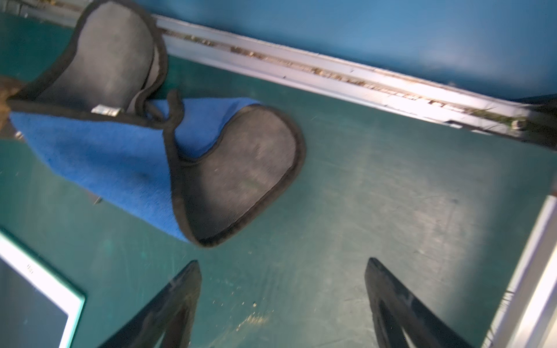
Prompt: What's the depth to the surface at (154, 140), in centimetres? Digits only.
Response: 17.1

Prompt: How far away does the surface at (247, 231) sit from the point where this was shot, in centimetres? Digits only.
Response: 21.2

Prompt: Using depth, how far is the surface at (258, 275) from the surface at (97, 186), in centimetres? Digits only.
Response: 16.8

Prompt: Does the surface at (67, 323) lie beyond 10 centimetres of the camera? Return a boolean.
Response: true

